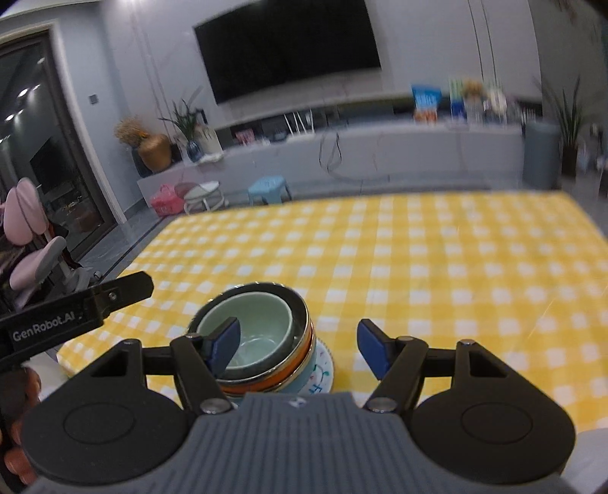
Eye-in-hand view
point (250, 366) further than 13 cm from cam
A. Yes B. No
A.

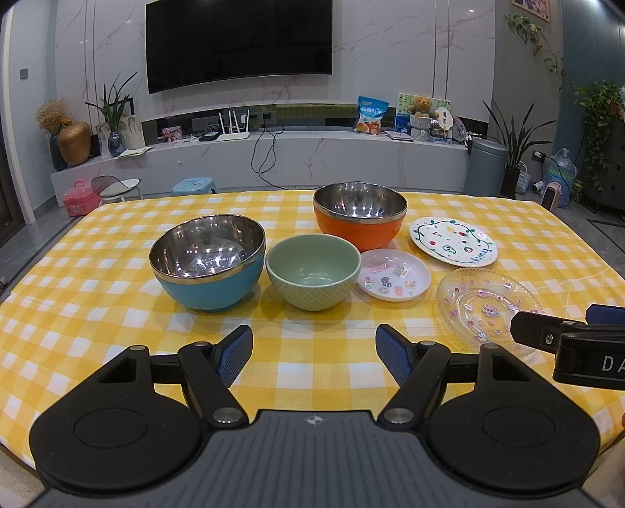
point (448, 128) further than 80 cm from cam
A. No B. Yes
B.

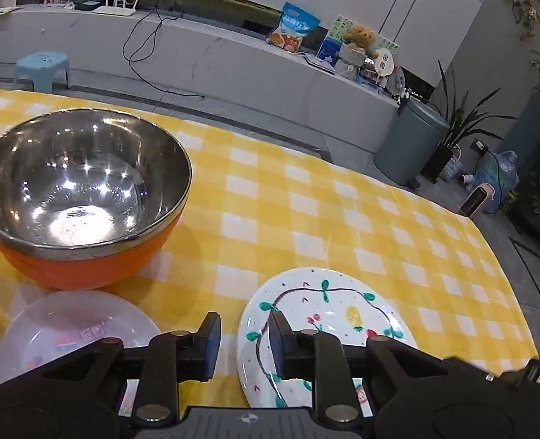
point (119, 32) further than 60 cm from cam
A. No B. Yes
B.

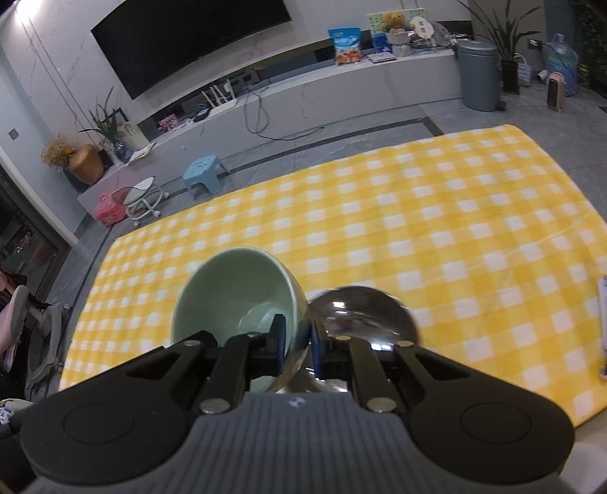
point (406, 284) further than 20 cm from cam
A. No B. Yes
B.

